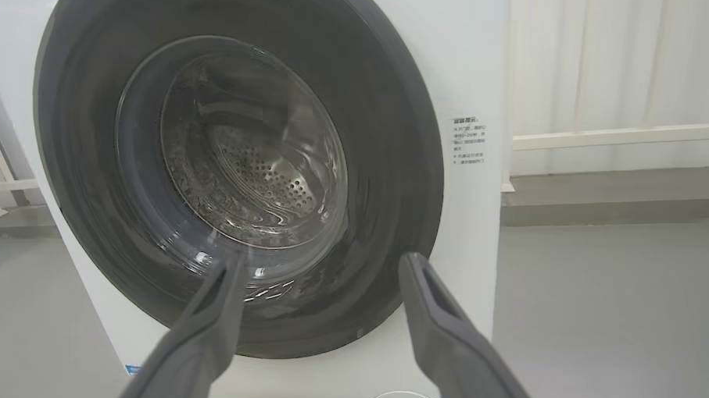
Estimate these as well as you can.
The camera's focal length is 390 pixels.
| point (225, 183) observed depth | 49.7 centimeters. |
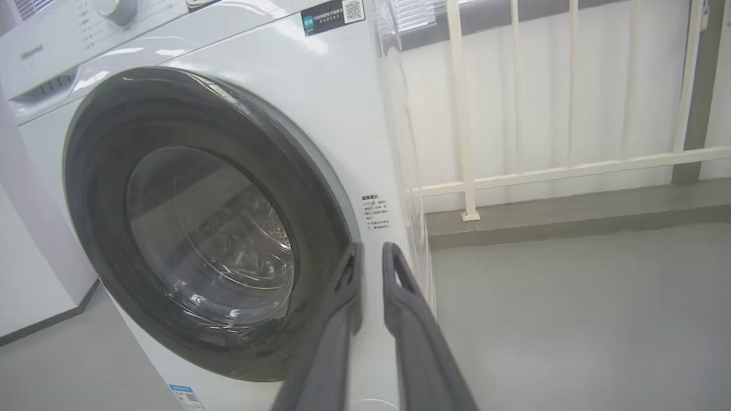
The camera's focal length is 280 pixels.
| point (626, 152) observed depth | 101.6 centimeters. |
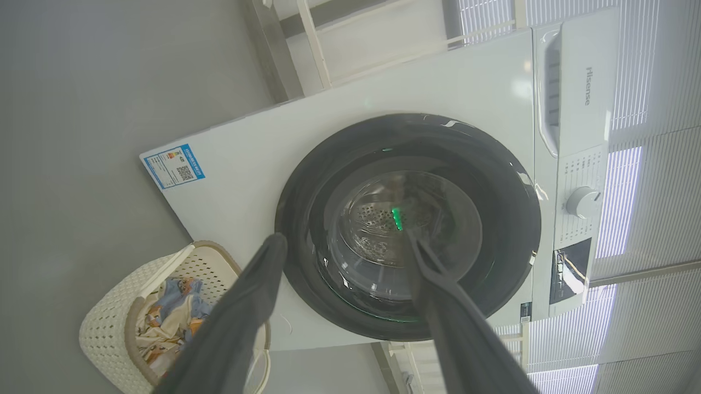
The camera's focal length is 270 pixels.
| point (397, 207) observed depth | 54.9 centimeters. |
